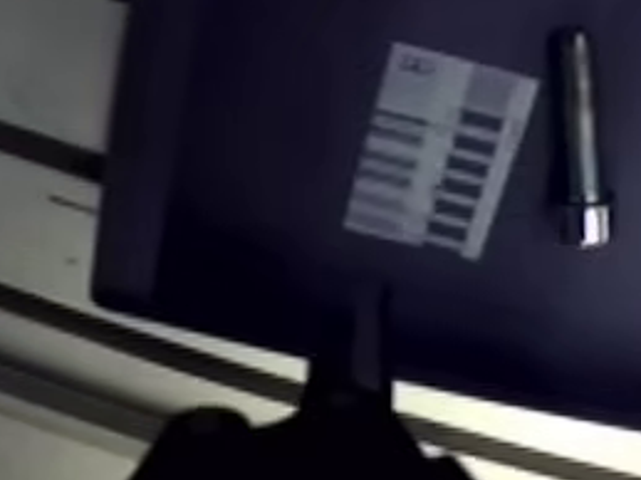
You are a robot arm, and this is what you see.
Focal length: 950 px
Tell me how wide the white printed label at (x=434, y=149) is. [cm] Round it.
4

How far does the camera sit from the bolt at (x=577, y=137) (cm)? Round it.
22

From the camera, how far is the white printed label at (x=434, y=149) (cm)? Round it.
23

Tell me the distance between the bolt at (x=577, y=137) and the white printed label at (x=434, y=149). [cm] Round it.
4

